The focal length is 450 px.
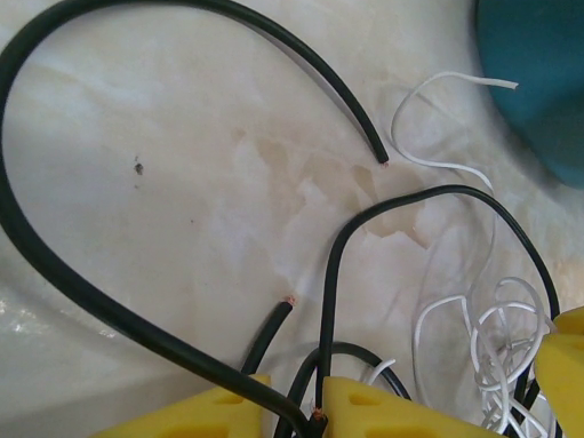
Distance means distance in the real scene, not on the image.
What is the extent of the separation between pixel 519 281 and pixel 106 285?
17.3 cm

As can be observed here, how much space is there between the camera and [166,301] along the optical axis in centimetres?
9.3

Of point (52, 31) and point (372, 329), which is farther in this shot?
point (372, 329)

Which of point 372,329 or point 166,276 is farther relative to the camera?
point 372,329

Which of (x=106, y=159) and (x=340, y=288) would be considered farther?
(x=340, y=288)

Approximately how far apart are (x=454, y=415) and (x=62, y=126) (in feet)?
0.521

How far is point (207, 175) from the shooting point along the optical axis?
102 mm

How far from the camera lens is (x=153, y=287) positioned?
0.298ft

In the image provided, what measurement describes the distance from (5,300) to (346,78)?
0.108 meters

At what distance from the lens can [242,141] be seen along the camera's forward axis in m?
0.110

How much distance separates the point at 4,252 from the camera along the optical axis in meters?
0.074

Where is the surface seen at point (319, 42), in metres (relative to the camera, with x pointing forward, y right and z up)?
(0.132, 0.008, 0.051)

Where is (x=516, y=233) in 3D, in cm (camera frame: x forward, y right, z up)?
(20.0, 10.0, -0.7)

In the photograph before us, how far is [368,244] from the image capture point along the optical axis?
0.139 m

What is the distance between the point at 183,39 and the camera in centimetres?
10.1

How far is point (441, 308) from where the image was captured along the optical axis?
164 millimetres

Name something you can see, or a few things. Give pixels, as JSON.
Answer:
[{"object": "white cable", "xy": [496, 333]}]

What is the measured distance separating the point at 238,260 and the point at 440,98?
115 mm
